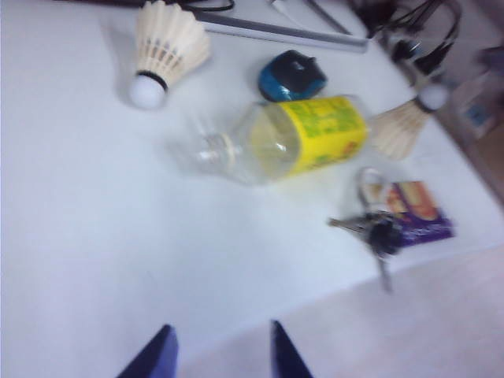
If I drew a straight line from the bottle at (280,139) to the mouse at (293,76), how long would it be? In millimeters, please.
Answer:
Best guess: 113 millimeters.
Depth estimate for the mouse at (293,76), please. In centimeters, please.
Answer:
It's roughly 35.6 centimeters from the lens.
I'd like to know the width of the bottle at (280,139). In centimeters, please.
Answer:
Close to 5.8 centimeters.
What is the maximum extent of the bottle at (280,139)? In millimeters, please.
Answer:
I'd say 163 millimeters.
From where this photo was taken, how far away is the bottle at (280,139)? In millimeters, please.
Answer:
It's roughly 273 millimeters from the lens.
